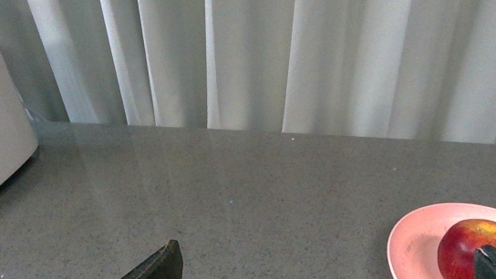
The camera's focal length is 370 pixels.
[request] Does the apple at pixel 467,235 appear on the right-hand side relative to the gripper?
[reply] yes
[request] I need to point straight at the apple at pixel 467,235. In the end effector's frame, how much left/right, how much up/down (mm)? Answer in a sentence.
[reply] Aligning the claw with the apple at pixel 467,235 in the gripper frame takes 168 mm right and 162 mm down.
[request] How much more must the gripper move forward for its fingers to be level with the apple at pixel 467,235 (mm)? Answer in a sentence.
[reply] Depth-wise, along the approach, the apple at pixel 467,235 lies in front of the fingers by 209 mm.
